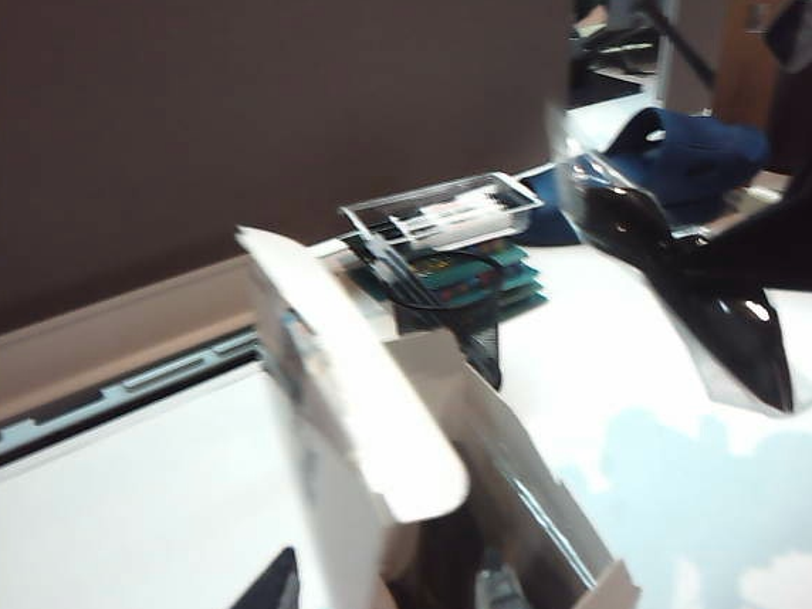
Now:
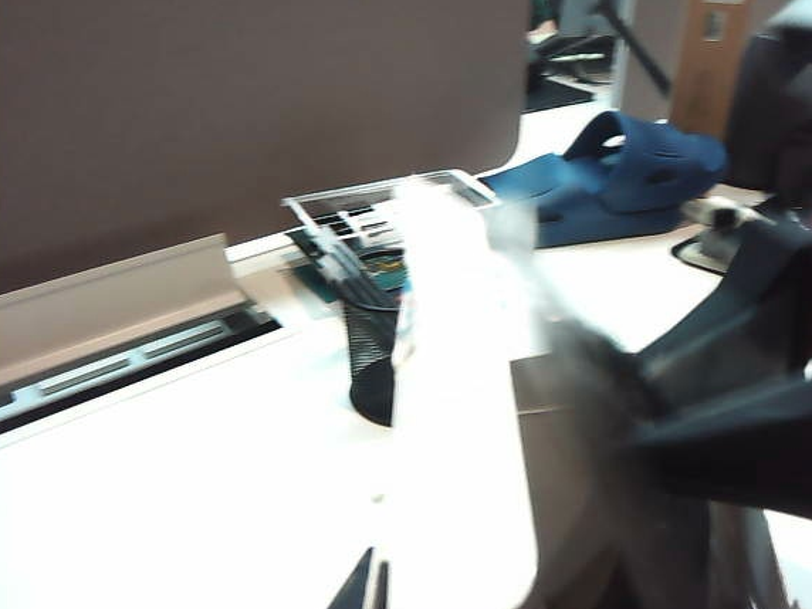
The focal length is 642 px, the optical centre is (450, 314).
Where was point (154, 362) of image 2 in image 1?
[226, 361]
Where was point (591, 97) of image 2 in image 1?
[639, 88]
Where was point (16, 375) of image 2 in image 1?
[104, 376]
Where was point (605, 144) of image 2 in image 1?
[647, 138]
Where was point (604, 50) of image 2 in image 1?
[651, 40]
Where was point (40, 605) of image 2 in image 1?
[134, 577]
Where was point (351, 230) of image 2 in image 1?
[401, 235]
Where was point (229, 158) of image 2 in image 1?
[286, 170]
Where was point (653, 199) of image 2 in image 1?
[696, 192]
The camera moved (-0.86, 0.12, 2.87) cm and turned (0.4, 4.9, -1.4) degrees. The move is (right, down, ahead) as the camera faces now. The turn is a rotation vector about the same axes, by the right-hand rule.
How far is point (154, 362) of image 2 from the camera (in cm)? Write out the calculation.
Same point in image 1: (226, 361)
Lens distortion: small
Without the rotation = (226, 361) rotated by (-0.4, -4.9, 1.4) degrees = (161, 361)
Disparity in x = 161 - 154 = 7 px, too small to triangulate
Estimated depth ≈ 51.4 cm
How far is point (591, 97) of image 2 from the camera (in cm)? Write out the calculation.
Same point in image 1: (639, 88)
Lens distortion: small
Without the rotation = (639, 88) rotated by (-0.4, -4.9, 1.4) degrees = (586, 102)
Disparity in x = 586 - 591 = -5 px, too small to triangulate
Estimated depth ≈ 120.8 cm
